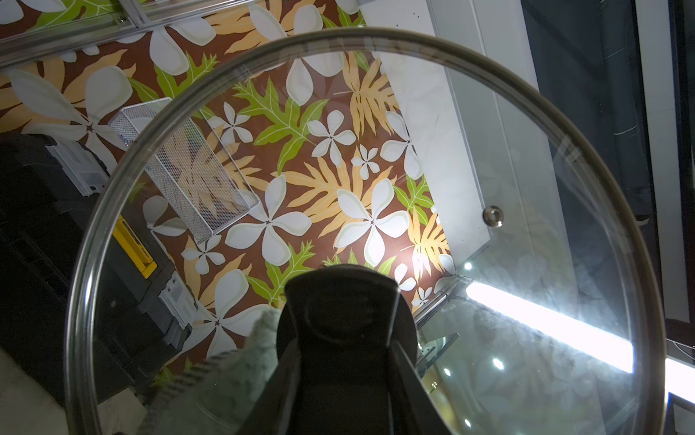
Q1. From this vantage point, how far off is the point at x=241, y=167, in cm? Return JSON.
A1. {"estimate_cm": 64.2}

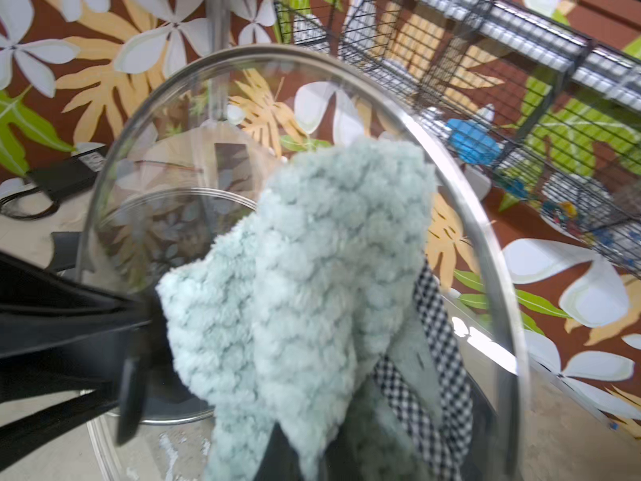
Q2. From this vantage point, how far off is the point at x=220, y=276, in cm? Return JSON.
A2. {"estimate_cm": 7.6}

